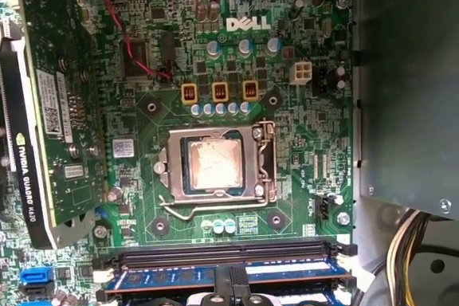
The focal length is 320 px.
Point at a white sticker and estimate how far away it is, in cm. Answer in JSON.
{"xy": [47, 88], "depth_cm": 13.2}
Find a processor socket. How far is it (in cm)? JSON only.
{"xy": [208, 165], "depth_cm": 19.5}
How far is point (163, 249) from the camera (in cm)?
20.2
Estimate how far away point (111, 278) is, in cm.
19.2
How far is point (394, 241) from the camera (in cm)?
19.9
